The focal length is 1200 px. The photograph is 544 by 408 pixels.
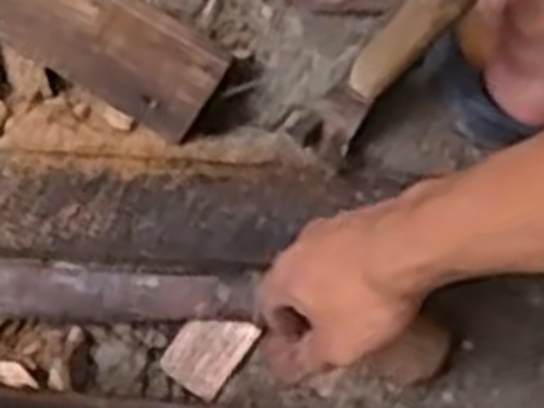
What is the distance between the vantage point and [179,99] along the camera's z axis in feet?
2.345

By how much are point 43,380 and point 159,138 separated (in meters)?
0.165

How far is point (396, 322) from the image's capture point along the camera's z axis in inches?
22.79

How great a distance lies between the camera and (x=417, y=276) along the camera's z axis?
0.531 m

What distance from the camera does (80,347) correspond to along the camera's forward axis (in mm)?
736

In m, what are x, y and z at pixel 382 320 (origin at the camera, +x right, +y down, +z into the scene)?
(0.050, 0.054, 0.578)

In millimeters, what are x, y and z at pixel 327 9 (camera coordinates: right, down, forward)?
(34, -122, 762)

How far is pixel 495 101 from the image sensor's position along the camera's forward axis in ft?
2.412

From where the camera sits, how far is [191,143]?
74.9 cm

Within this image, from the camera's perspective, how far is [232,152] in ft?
2.465

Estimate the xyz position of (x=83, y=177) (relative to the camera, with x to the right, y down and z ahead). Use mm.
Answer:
(-108, -15, 686)

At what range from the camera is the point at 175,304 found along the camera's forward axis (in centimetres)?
72.6

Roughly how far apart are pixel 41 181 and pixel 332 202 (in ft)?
0.552

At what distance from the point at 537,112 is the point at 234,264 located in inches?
7.62

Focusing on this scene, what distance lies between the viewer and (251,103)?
0.773m

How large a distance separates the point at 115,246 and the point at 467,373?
0.773ft

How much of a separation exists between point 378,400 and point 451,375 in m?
0.051

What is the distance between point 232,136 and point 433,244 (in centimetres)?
27.3
